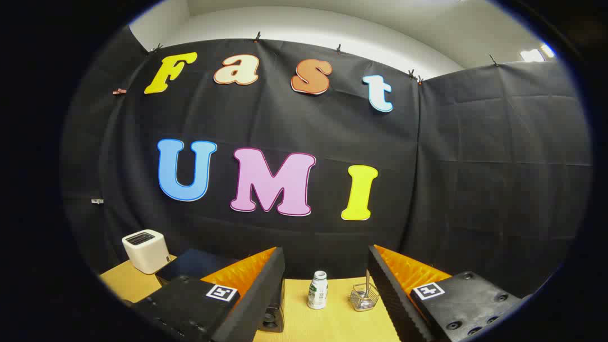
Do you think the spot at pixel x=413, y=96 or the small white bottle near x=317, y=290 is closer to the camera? small white bottle near x=317, y=290
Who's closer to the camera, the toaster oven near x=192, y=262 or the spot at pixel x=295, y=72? toaster oven near x=192, y=262
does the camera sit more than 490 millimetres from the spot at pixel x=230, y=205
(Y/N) Y
